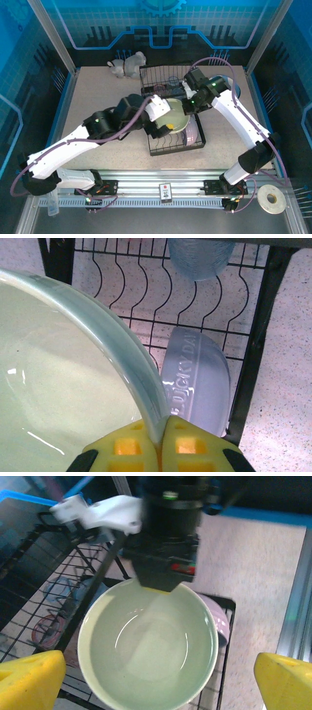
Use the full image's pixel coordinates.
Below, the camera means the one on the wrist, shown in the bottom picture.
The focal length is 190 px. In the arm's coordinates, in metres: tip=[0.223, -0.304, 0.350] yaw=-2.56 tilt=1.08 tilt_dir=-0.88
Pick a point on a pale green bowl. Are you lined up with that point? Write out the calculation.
Pale green bowl: pixel (148, 646)
Spot straight below the gripper: (183, 693)
Gap right in the picture ≈ -0.044 m
Gap up in the picture ≈ 0.059 m
Picture right, in the arm's axes = (cos(yaw), sin(yaw)) = (cos(-2.56), sin(-2.56)) = (-0.836, -0.549)
Picture up, in the arm's axes = (-sin(yaw), cos(yaw)) = (0.549, -0.836)
Move = gap right × picture right + gap up × picture up = -0.044 × (-0.836, -0.549) + 0.059 × (0.549, -0.836) = (0.069, -0.025) m
New position = tip + move = (0.223, -0.304) + (0.069, -0.025) = (0.292, -0.329) m
Distance to move = √(0.069² + (-0.025)²) = 0.073 m
Lined up (within 0.02 m)? 0.073 ≥ 0.02, so no
